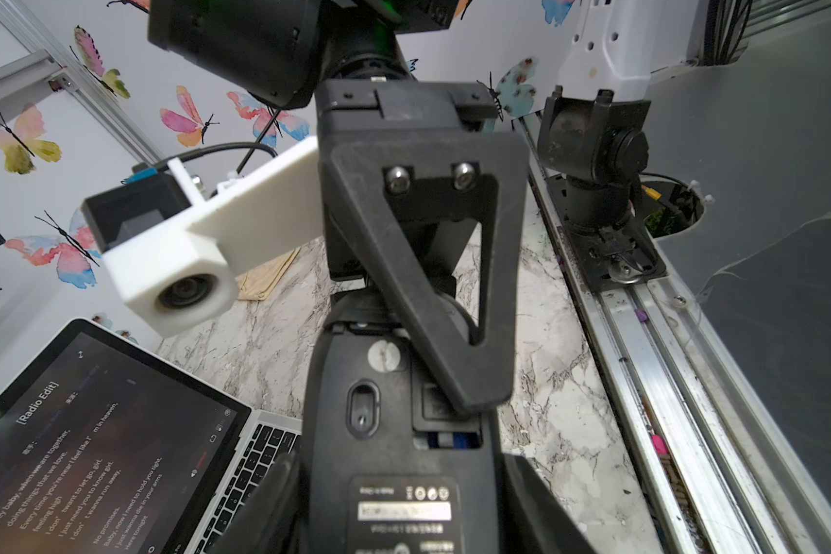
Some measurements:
Prompt: Give the end-effector-frame move to the black mouse located at (362, 383), all three parts.
Response: left by 0.9 centimeters, up by 2.8 centimeters and forward by 0.3 centimeters

